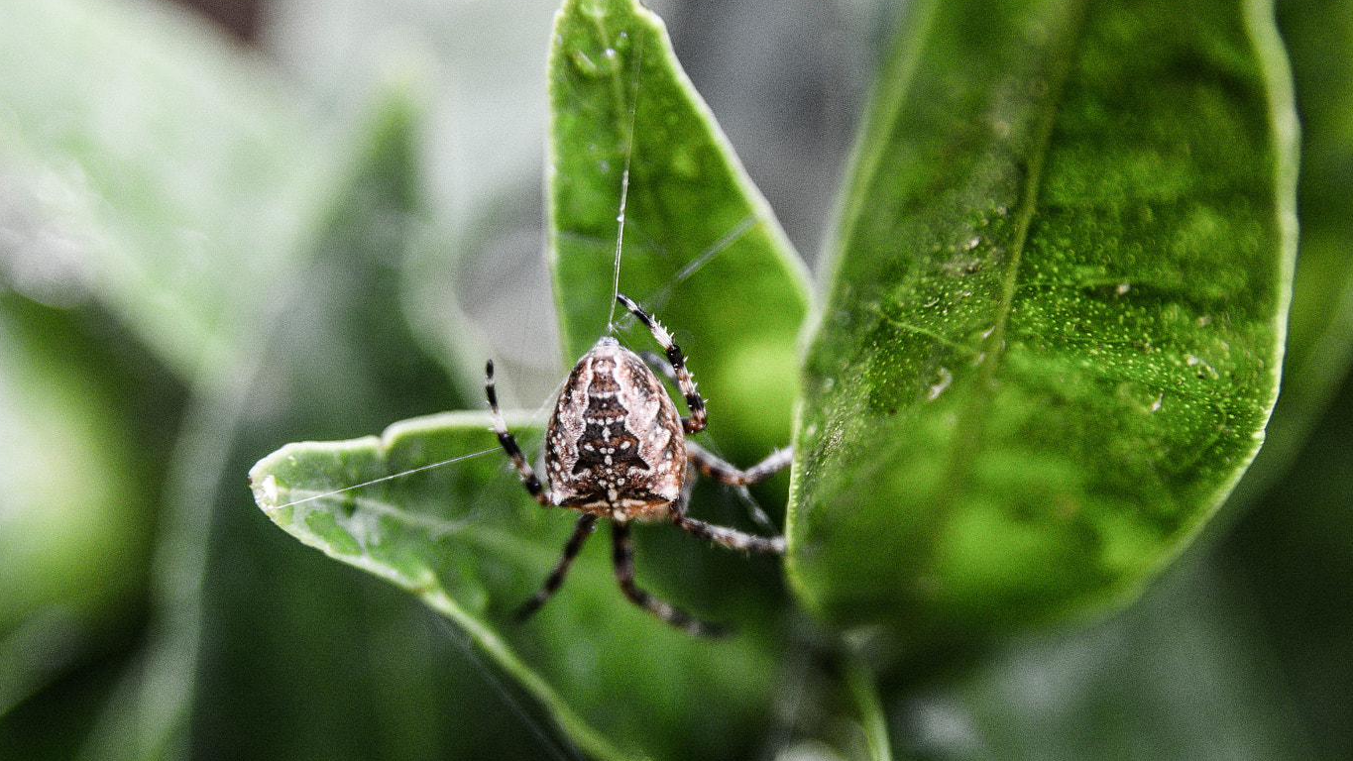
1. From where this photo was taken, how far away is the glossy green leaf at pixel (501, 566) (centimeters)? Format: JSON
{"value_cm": 5.8}
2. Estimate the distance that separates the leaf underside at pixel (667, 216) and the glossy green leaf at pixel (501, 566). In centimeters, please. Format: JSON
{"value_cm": 1.9}
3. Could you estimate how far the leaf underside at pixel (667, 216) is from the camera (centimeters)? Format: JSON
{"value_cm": 5.7}
